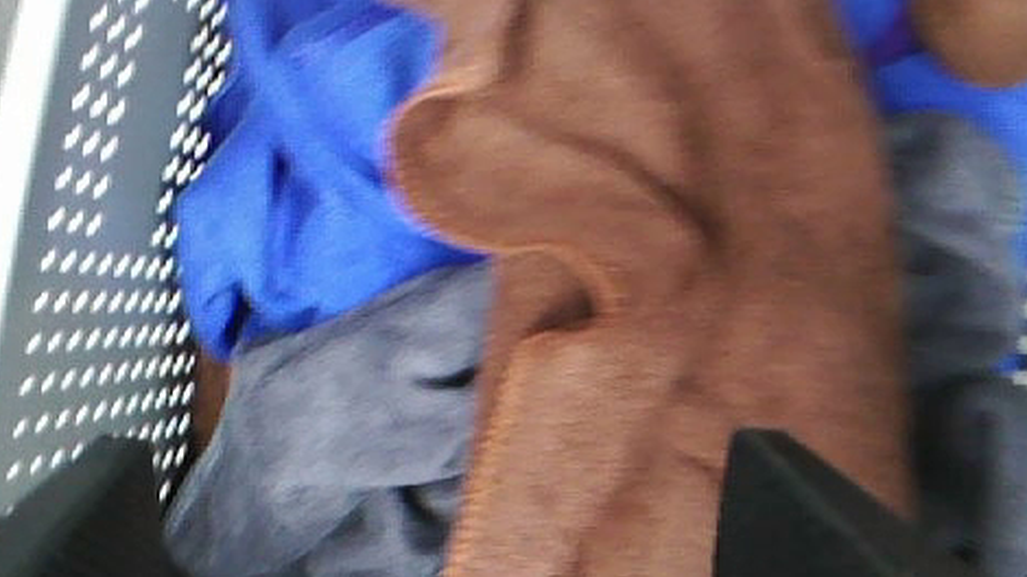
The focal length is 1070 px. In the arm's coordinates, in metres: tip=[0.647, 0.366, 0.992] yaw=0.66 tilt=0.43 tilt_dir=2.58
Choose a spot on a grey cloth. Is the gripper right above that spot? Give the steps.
Grey cloth: pixel (341, 473)
Spot straight below the gripper: (515, 381)
Error right in the image: about -0.048 m
Error up in the image: about -0.027 m
Image right, in the arm's axes = (cos(yaw), sin(yaw)) = (cos(0.66), sin(0.66)) = (0.790, 0.613)
Image up, in the arm's axes = (-sin(yaw), cos(yaw)) = (-0.613, 0.790)
Move = error right * image right + error up * image up = -0.048 * (0.790, 0.613) + (-0.027) * (-0.613, 0.790) = (-0.021, -0.051) m
Goal = tip + move = (0.647, 0.366) + (-0.021, -0.051) = (0.626, 0.315) m
Distance to move = sqrt((-0.021)^2 + (-0.051)^2) = 0.055 m
Lined up (within 0.02 m)? 0.055 >= 0.02, so no
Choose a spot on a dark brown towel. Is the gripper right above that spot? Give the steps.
Dark brown towel: pixel (656, 254)
Spot straight below the gripper: (515, 381)
Error right in the image: about 0.033 m
Error up in the image: about 0.031 m
Image right, in the arm's axes = (cos(yaw), sin(yaw)) = (cos(0.66), sin(0.66)) = (0.790, 0.613)
Image up, in the arm's axes = (-sin(yaw), cos(yaw)) = (-0.613, 0.790)
Move = error right * image right + error up * image up = 0.033 * (0.790, 0.613) + 0.031 * (-0.613, 0.790) = (0.007, 0.045) m
Goal = tip + move = (0.647, 0.366) + (0.007, 0.045) = (0.654, 0.411) m
Distance to move = sqrt(0.007^2 + 0.045^2) = 0.046 m
Lined up (within 0.02 m)? 0.046 >= 0.02, so no
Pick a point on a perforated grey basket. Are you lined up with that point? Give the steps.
Perforated grey basket: pixel (99, 189)
Spot straight below the gripper: (515, 381)
Error right in the image: about -0.110 m
Error up in the image: about 0.047 m
Image right, in the arm's axes = (cos(yaw), sin(yaw)) = (cos(0.66), sin(0.66)) = (0.790, 0.613)
Image up, in the arm's axes = (-sin(yaw), cos(yaw)) = (-0.613, 0.790)
Move = error right * image right + error up * image up = -0.110 * (0.790, 0.613) + 0.047 * (-0.613, 0.790) = (-0.116, -0.030) m
Goal = tip + move = (0.647, 0.366) + (-0.116, -0.030) = (0.531, 0.336) m
Distance to move = sqrt((-0.116)^2 + (-0.030)^2) = 0.120 m
Lined up (within 0.02 m)? 0.120 >= 0.02, so no
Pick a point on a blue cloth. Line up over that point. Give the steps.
Blue cloth: pixel (300, 167)
Spot straight below the gripper: (515, 381)
Error right in the image: about -0.065 m
Error up in the image: about 0.057 m
Image right, in the arm's axes = (cos(yaw), sin(yaw)) = (cos(0.66), sin(0.66)) = (0.790, 0.613)
Image up, in the arm's axes = (-sin(yaw), cos(yaw)) = (-0.613, 0.790)
Move = error right * image right + error up * image up = -0.065 * (0.790, 0.613) + 0.057 * (-0.613, 0.790) = (-0.086, 0.005) m
Goal = tip + move = (0.647, 0.366) + (-0.086, 0.005) = (0.561, 0.371) m
Distance to move = sqrt((-0.086)^2 + 0.005^2) = 0.086 m
Lined up already (within 0.02 m)? 0.086 >= 0.02, so no
